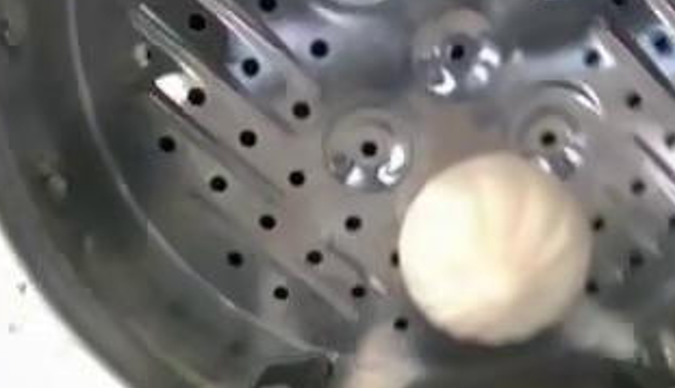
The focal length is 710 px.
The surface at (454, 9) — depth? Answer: 26.8 cm.
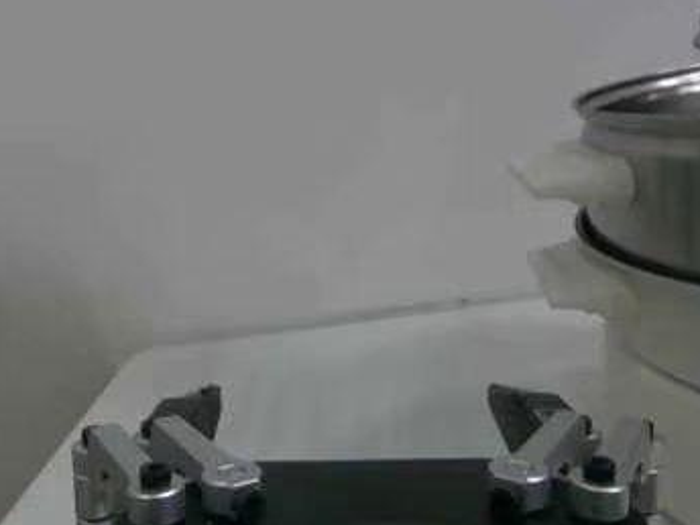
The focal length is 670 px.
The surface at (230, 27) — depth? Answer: 63.0 cm.
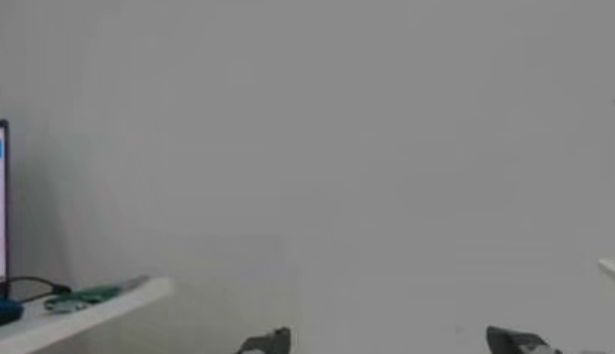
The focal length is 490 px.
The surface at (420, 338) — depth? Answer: 63.1 cm.
